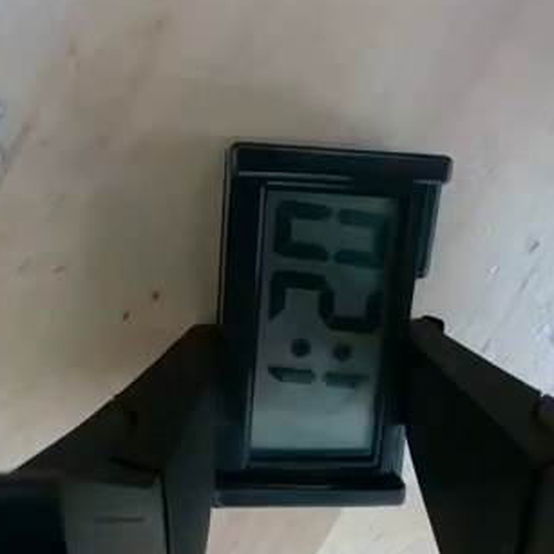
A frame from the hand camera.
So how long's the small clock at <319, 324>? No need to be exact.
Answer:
About 6 centimeters
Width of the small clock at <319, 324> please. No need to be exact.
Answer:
About 3 centimeters
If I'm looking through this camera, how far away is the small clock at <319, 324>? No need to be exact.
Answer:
About 10 centimeters
